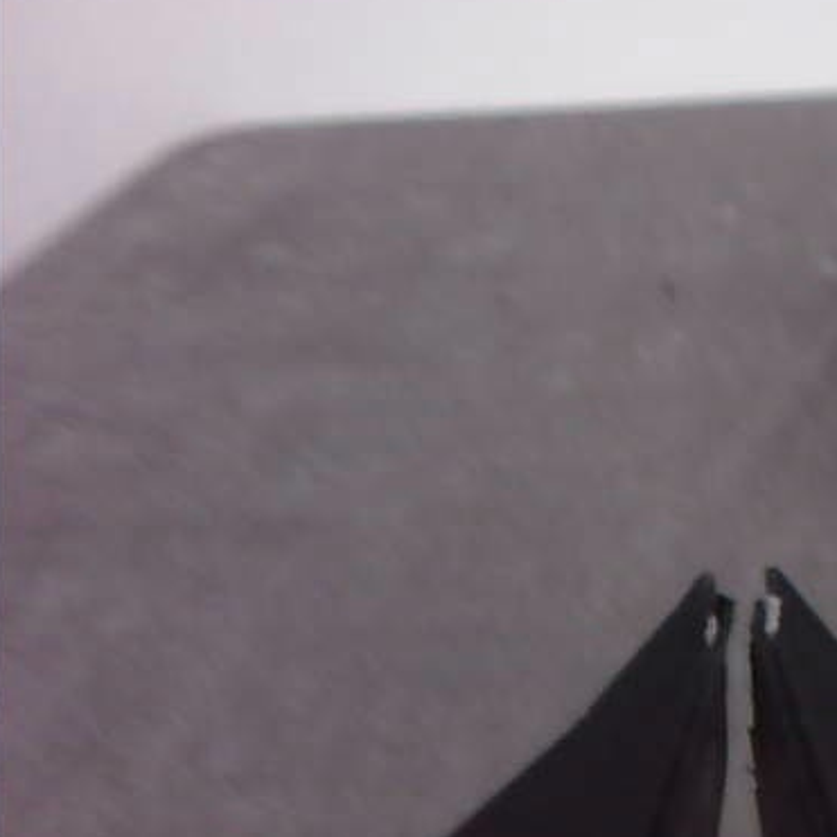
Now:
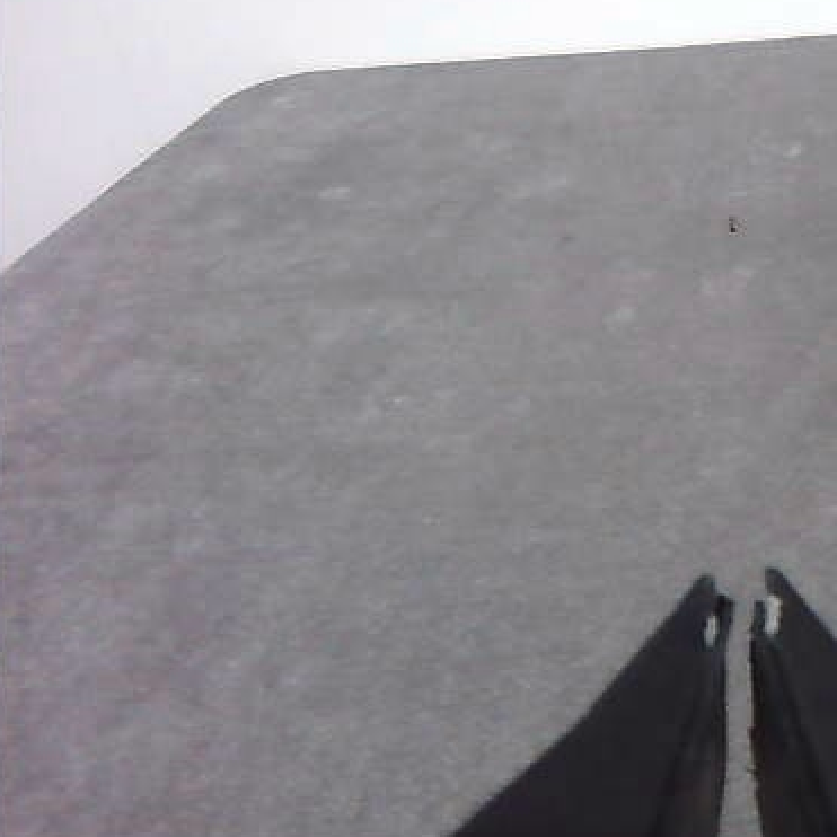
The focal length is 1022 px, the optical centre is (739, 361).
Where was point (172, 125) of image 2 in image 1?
[106, 178]
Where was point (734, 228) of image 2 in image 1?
[669, 293]
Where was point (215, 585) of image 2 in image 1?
[142, 662]
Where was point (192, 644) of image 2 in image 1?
[119, 723]
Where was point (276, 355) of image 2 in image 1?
[208, 422]
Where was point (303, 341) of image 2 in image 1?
[236, 408]
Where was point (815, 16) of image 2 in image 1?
[751, 80]
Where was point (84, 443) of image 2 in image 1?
[11, 514]
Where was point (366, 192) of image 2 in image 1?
[303, 253]
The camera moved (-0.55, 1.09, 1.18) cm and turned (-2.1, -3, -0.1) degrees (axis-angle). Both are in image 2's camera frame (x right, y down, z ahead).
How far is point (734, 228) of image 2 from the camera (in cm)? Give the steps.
Same point in image 1: (669, 293)
Lens distortion: small
With the camera's turn undone = (669, 293) rotated by (2.1, 3, 0.1) degrees = (723, 255)
Disparity in y = 255 - 228 = 27 px
Pixels from centre = 255 - 361 = -106 px
Depth = (focal length * move down - pixels from centre * move ahead) / disparity = (1022 * 1.09 - (-106) * 1.18) / 27 = (1113.98 - (-125.08)) / 27 = 1239.06 / 27 = 45.9 cm
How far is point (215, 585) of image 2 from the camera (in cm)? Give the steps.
Same point in image 1: (142, 662)
Lens distortion: small
With the camera's turn undone = (142, 662) rotated by (2.1, 3, 0.1) degrees = (217, 613)
Disparity in y = 613 - 585 = 28 px
Pixels from centre = 613 - 361 = 252 px
Depth = (focal length * move down - pixels from centre * move ahead) / disparity = (1022 * 1.09 - 252 * 1.18) / 28 = (1113.98 - 297.36) / 28 = 816.62 / 28 = 29.2 cm
